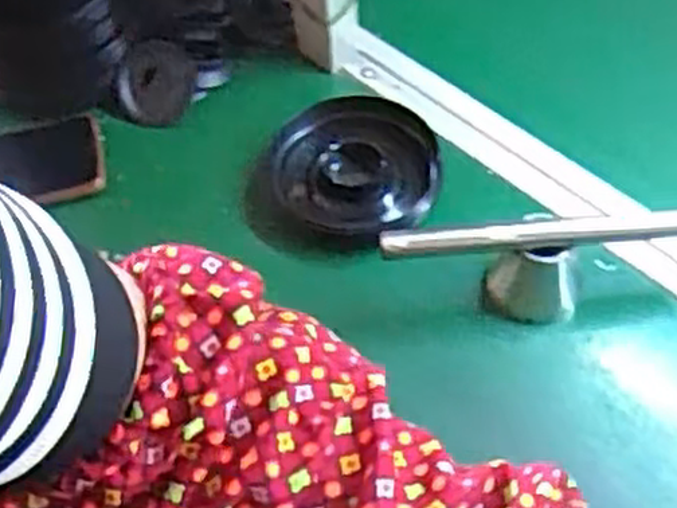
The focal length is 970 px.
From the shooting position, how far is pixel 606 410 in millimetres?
590

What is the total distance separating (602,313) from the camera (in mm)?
640

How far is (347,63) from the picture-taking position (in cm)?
76.7

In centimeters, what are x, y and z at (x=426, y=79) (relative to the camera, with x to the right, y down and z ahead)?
(6.8, -13.5, 75.7)

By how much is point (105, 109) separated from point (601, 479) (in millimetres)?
449

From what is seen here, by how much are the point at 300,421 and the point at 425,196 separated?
1.113 ft

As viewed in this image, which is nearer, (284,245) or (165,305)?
(165,305)

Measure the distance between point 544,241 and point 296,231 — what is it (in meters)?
0.177

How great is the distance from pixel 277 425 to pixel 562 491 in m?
0.117

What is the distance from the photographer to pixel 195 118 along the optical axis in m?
0.757

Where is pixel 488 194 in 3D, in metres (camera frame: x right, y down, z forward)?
(0.110, -0.044, 0.714)

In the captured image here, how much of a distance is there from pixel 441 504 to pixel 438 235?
280 millimetres

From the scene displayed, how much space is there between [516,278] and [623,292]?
0.076 m

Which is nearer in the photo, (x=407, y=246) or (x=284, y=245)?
(x=407, y=246)

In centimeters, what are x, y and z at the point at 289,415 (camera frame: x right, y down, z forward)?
(-1.8, 5.9, 35.2)

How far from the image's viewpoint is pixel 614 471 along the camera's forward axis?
0.573 metres

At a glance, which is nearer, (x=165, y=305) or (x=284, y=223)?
(x=165, y=305)

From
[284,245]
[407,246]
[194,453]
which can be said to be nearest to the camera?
[194,453]

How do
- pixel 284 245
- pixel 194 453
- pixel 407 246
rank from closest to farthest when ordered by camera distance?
pixel 194 453
pixel 407 246
pixel 284 245

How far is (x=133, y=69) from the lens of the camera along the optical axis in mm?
738

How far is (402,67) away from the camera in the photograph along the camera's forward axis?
0.763m

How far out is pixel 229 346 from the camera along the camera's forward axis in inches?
13.59

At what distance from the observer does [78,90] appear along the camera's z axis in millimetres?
738
